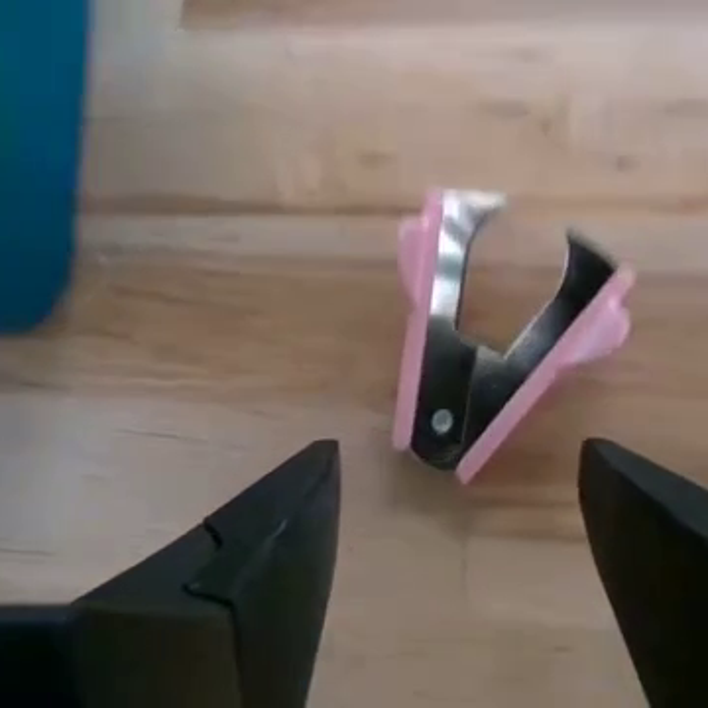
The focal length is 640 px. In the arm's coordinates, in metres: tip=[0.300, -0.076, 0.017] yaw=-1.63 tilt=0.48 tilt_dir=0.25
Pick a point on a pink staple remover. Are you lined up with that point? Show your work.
Pink staple remover: pixel (512, 358)
Spot straight below the gripper: (480, 456)
Error right in the image ≈ 0.007 m
Error up in the image ≈ 0.021 m
Image right, in the arm's axes = (cos(yaw), sin(yaw)) = (cos(-1.63), sin(-1.63)) = (-0.059, -0.998)
Image up, in the arm's axes = (-sin(yaw), cos(yaw)) = (0.998, -0.059)
Move = error right · image right + error up · image up = 0.007 · (-0.059, -0.998) + 0.021 · (0.998, -0.059) = (0.021, -0.008) m
Target = tip + move = (0.300, -0.076) + (0.021, -0.008) = (0.321, -0.084) m
Length of the move = √(0.021² + (-0.008)²) = 0.022 m
Lined up (within 0.02 m)? 0.022 ≥ 0.02, so no
